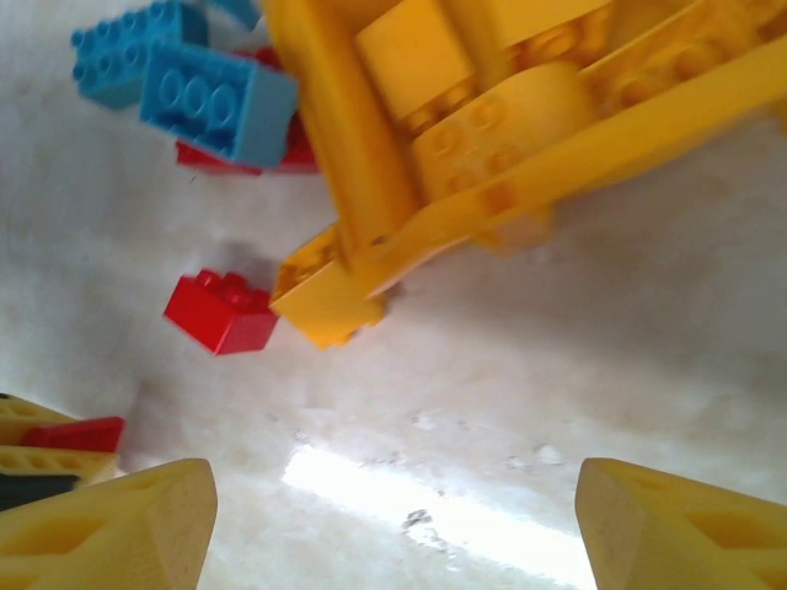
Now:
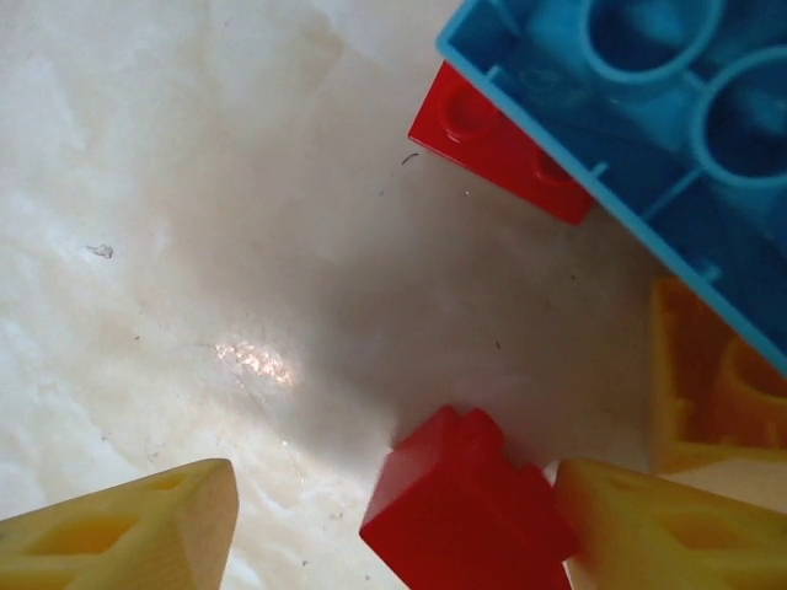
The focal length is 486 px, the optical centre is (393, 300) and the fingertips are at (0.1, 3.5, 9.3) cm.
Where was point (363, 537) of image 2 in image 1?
[167, 315]
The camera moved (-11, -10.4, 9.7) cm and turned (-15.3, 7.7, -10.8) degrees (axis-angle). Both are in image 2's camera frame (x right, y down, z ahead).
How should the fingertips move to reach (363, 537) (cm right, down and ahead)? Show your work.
Match in image 1: (167, 315)
Lens distortion: small
With the camera's turn undone = (167, 315) rotated by (15.3, -7.7, 10.8) degrees = (84, 124)
Shift in y = 124 - 537 = -413 px
Pixels from centre = 124 - 300 = -176 px
Depth = (focal length · move down - pixels from centre · move ahead) / shift = (486 · (-10.4) - (-176) · 9.7) / (-413) = (-5054.4 - (-1707.2)) / (-413) = -3347.2 / (-413) = 8.1 cm
Right of the camera = (x - centre x) · depth / focal length = (363 - 393) · 8.1 / 486 = -0.5 cm
Down from the camera = (y - centre y) · depth / focal length = (537 - 300) · 8.1 / 486 = 3.9 cm
Offset = (right, down, depth) - fingertips = (-0.5, 3.9, 8.1) - (0.1, 3.5, 9.3) = (-0.6, 0.4, -1.2) cm
Between the fingers? yes
